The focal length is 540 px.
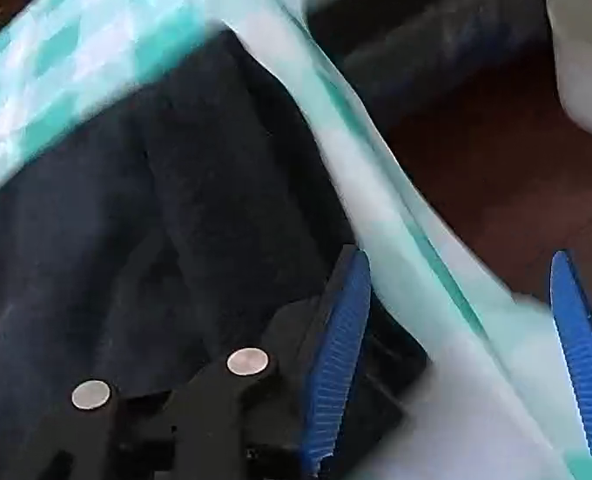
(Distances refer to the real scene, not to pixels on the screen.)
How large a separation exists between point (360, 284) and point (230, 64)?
0.400 feet

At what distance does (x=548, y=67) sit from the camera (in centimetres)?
89.2

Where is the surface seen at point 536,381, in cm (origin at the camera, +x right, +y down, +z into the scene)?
(9.7, 6.4, 20.7)

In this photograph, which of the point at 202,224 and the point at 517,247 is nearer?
the point at 202,224

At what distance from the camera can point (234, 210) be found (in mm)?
181

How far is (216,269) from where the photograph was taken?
17.6cm

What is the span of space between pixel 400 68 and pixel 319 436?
0.80 m

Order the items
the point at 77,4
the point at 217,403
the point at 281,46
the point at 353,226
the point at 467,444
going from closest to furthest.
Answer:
the point at 217,403
the point at 467,444
the point at 353,226
the point at 281,46
the point at 77,4

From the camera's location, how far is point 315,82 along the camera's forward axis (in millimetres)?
261

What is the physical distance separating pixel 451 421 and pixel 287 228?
0.08m

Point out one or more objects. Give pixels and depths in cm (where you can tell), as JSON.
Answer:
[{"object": "checked cloth", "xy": [47, 67], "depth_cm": 40.0}, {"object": "pants", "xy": [47, 293]}]

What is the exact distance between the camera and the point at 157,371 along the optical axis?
0.18 metres

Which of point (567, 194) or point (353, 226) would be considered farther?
point (567, 194)

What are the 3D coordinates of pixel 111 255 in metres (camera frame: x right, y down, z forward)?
(-0.074, 0.009, 0.205)

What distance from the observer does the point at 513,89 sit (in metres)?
0.90

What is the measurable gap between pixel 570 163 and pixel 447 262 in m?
0.71

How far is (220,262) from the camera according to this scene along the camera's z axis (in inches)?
6.93

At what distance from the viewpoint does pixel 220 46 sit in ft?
0.67
